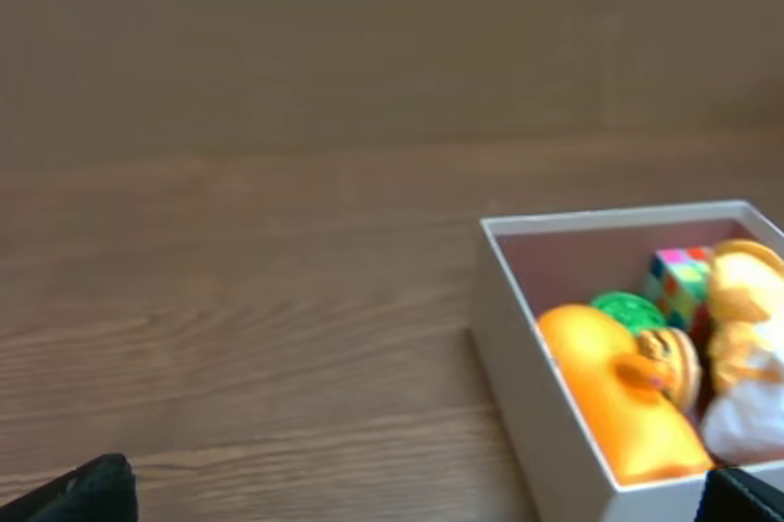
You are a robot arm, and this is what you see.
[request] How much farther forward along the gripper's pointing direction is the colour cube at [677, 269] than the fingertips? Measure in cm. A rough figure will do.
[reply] 28 cm
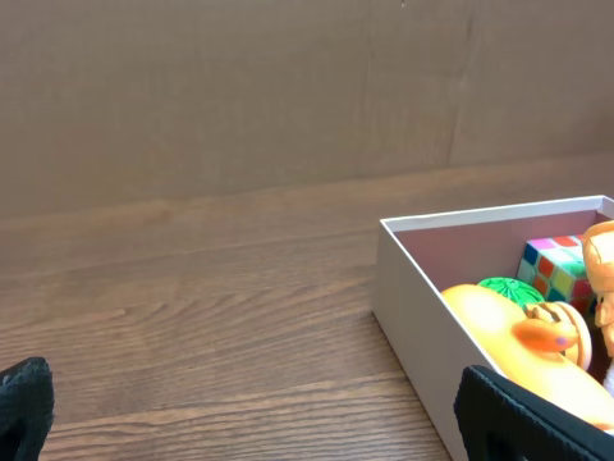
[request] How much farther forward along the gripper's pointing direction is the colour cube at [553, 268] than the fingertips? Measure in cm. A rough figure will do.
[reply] 21 cm
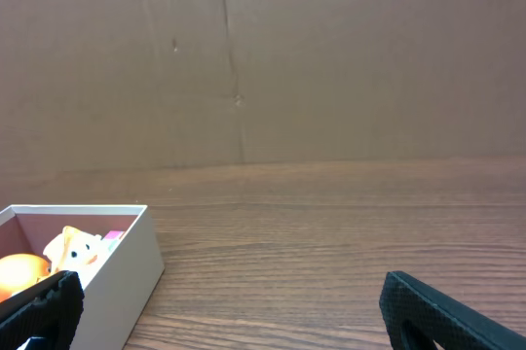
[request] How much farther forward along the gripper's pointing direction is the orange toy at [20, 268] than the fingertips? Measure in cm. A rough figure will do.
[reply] 18 cm
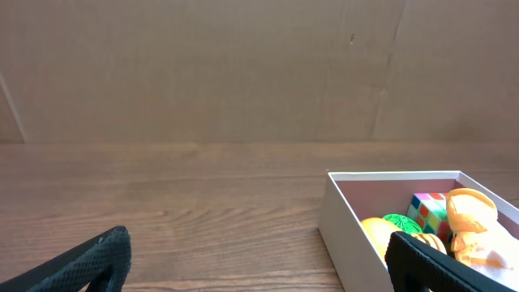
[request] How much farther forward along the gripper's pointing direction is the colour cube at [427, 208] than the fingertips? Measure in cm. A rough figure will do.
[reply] 20 cm
